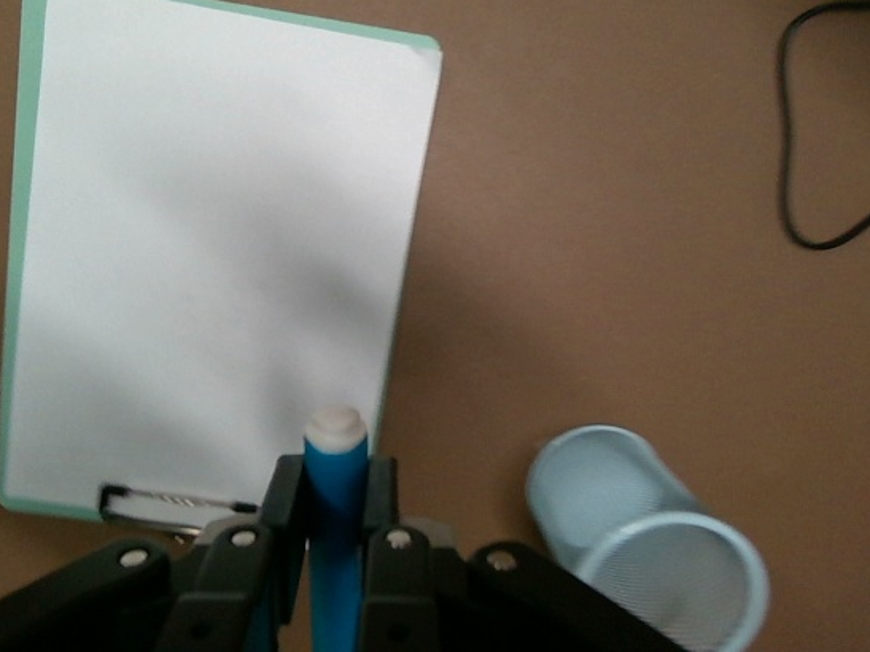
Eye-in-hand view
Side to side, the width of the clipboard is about 9 inches.
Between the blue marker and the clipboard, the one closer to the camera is the blue marker.
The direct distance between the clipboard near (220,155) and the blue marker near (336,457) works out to 9 inches.
